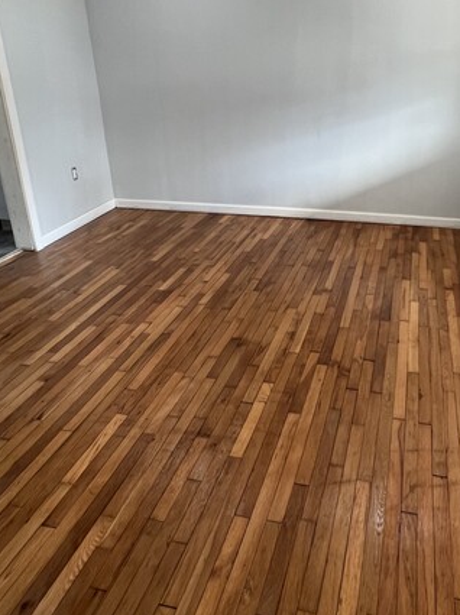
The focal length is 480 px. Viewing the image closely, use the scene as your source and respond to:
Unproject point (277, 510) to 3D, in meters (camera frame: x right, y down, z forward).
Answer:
(0.19, 0.67, 1.82)

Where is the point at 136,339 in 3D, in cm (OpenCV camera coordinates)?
(-47, 13, 284)

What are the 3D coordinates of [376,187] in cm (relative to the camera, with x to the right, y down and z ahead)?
(126, -104, 385)

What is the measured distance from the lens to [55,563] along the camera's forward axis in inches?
70.8

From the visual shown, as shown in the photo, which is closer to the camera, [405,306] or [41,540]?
[41,540]

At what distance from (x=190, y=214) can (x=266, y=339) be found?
2.20 meters

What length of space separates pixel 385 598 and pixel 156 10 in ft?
13.6

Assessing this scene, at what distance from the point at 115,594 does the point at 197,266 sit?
2.21 meters

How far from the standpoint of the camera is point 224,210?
14.8ft

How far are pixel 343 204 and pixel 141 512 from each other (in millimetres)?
2950

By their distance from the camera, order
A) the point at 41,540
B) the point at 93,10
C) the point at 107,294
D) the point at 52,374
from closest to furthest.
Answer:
the point at 41,540 → the point at 52,374 → the point at 107,294 → the point at 93,10

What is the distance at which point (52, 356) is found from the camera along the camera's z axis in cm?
279

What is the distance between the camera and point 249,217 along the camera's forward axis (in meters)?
4.37

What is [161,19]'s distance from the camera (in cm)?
383

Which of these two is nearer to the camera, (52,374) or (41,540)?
(41,540)

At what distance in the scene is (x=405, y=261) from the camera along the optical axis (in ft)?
10.9

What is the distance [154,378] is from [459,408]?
1.43 metres

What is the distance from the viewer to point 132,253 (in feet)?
12.7

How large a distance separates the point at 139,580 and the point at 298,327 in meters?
1.42

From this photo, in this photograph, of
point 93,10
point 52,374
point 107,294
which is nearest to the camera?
point 52,374

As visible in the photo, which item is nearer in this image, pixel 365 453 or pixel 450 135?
pixel 365 453

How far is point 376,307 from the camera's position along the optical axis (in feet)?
9.33

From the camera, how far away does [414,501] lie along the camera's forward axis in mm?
1760
